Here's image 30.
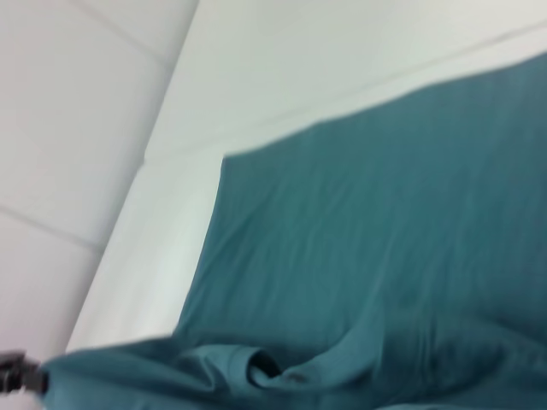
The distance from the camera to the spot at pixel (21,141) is 85.1 cm.
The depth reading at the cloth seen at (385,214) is 44.9 cm.
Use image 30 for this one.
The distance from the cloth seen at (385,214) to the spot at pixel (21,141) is 66.0 cm.
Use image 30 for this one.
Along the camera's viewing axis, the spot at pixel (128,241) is 85.3 cm out.
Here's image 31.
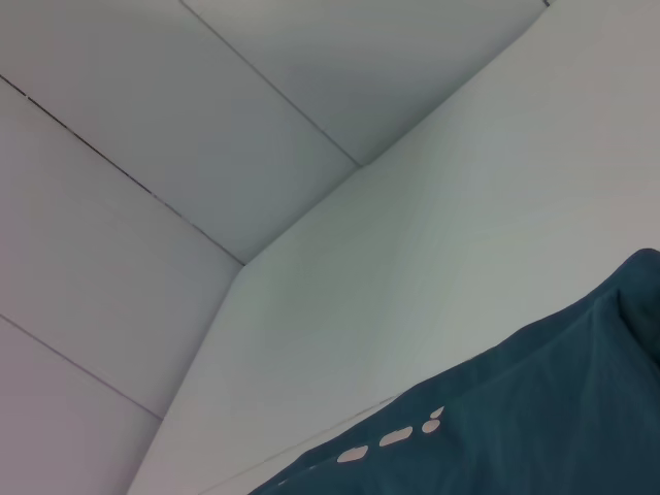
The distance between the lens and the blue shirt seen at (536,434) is 35.9 cm.
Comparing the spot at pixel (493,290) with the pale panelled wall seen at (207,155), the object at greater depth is the pale panelled wall seen at (207,155).
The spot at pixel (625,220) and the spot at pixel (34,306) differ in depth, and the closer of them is the spot at pixel (625,220).
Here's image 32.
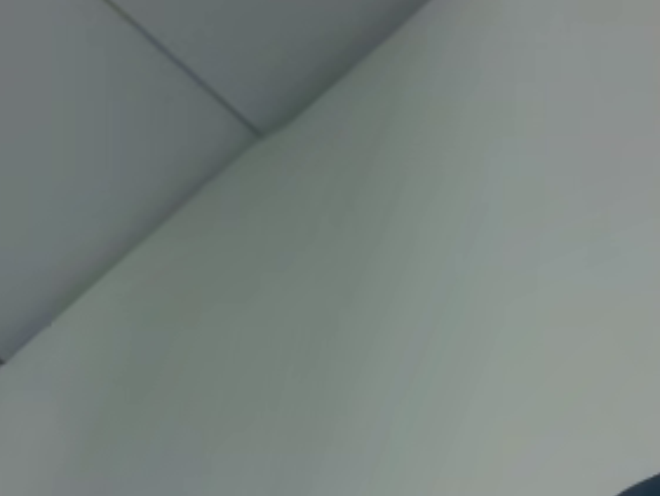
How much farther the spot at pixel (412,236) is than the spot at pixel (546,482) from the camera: 23.3 cm.
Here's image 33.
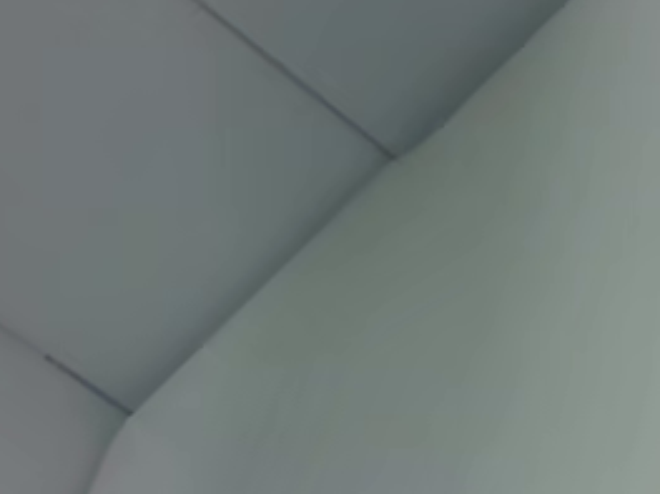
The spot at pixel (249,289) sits 115.5 cm from the camera.
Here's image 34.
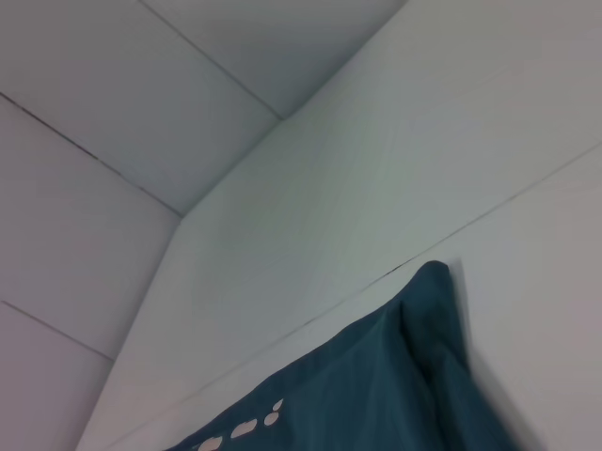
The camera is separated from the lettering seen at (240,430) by 49.0 cm.
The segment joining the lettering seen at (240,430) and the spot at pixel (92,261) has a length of 68.0 cm.
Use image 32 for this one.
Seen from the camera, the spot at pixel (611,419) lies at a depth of 49.4 cm.
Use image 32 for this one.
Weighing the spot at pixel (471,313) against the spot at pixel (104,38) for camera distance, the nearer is the spot at pixel (471,313).
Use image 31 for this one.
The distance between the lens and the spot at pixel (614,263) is 42.0 cm.
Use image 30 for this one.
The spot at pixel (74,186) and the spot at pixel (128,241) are 14.9 cm apart.
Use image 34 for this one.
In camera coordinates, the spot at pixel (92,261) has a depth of 106.8 cm.
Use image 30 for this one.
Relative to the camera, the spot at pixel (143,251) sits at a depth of 79.5 cm.
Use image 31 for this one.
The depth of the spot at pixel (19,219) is 100.9 cm.
